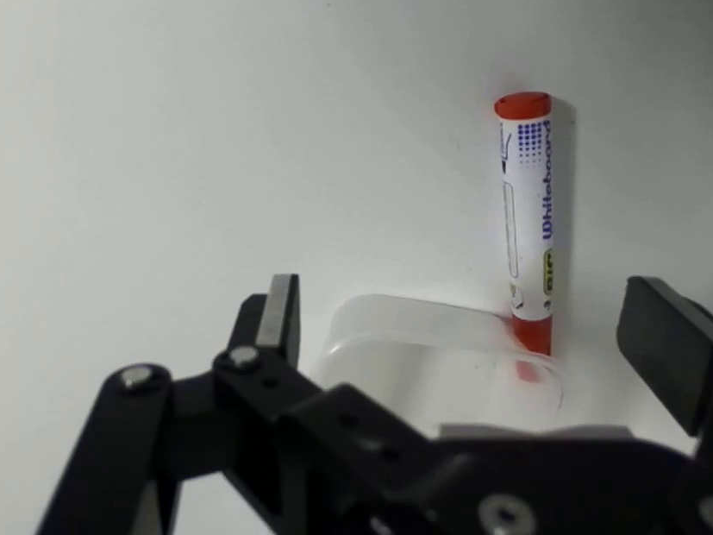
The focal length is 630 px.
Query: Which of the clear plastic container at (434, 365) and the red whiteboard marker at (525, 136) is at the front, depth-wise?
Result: red whiteboard marker
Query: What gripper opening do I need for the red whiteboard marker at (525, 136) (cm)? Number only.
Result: 1.9
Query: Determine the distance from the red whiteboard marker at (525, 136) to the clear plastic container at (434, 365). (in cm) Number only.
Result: 11.8
